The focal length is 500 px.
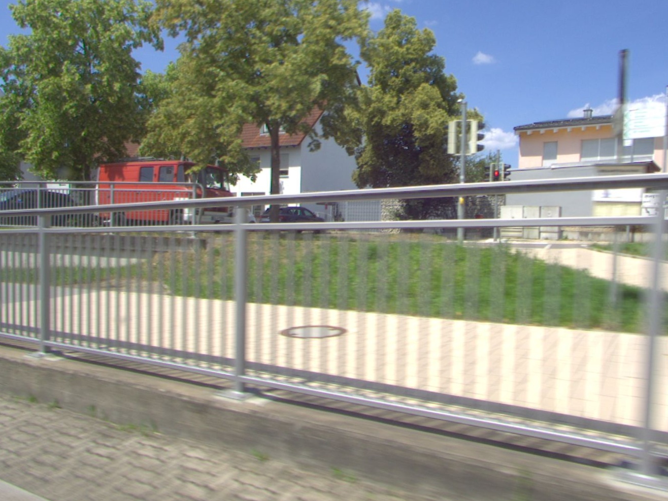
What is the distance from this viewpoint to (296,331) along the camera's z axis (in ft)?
19.1

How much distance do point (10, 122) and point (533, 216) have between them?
21.2 m

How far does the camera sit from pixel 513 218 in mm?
22537

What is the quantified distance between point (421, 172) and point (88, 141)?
43.2 ft

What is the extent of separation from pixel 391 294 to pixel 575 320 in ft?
8.91

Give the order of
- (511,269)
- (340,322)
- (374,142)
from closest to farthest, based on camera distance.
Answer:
(340,322)
(511,269)
(374,142)

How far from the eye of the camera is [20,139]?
19.8 meters

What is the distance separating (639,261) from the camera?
9748 mm

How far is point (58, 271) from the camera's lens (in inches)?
184

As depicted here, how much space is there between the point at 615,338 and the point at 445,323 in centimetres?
191

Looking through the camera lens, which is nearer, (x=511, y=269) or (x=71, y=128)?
(x=511, y=269)

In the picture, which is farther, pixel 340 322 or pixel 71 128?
pixel 71 128

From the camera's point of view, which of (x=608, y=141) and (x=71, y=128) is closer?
(x=71, y=128)

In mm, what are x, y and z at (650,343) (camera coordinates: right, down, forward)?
(3217, 908, 4822)

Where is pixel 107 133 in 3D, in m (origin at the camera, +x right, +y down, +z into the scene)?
(-7.85, -3.94, 18.10)

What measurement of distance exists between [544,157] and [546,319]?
89.2 ft

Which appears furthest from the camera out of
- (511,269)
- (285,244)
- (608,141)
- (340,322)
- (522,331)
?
(608,141)

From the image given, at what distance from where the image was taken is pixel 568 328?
5.57 m

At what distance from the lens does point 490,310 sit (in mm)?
6320

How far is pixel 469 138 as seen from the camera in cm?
1289

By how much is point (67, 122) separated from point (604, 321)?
18.1m

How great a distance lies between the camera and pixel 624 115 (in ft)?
17.6

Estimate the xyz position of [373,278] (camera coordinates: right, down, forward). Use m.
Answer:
(0.69, 0.45, 8.35)
